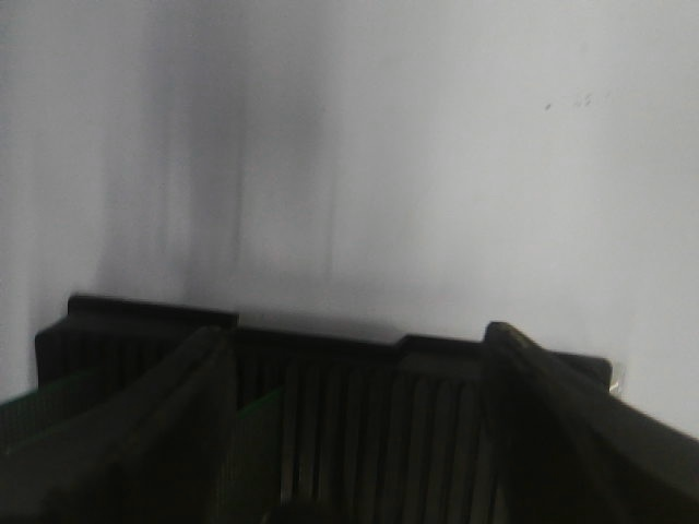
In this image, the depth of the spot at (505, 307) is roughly 25.1 centimetres.
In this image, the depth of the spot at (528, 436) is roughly 9.2 centimetres.
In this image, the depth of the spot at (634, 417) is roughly 7.7 centimetres.
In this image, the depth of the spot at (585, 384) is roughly 8.8 centimetres.
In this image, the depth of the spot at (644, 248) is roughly 23.9 centimetres.
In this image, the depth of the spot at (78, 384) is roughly 24.1 centimetres.
